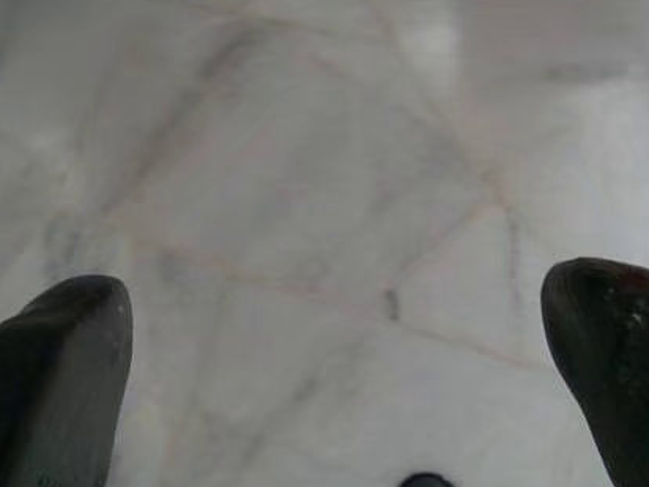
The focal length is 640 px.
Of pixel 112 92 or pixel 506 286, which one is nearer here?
pixel 506 286

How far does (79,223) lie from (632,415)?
2.528 feet

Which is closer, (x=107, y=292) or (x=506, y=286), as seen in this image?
(x=107, y=292)

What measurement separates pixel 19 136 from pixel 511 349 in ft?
2.151

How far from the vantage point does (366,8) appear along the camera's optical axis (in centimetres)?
80.2

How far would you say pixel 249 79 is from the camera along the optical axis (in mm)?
794

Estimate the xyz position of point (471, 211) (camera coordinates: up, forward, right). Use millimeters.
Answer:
(31, 685, 152)

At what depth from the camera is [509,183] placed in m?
0.688

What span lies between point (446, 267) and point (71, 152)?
0.486m

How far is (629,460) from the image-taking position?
82 millimetres

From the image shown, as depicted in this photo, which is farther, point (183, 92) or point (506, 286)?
point (183, 92)

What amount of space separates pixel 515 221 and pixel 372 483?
301mm

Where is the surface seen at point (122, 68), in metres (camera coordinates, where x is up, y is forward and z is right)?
(0.225, 0.824, -0.263)

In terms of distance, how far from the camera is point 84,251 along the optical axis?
75.7 centimetres

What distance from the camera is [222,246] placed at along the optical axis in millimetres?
720

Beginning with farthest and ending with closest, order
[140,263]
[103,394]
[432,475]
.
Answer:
[140,263]
[432,475]
[103,394]

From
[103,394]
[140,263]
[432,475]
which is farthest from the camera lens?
[140,263]

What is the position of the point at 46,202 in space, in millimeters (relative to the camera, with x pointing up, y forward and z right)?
(51, 788, -351)

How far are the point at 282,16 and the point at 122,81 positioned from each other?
0.724 ft

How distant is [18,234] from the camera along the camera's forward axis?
0.784 metres

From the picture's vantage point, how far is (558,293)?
0.330 feet

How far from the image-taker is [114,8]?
84.7 centimetres
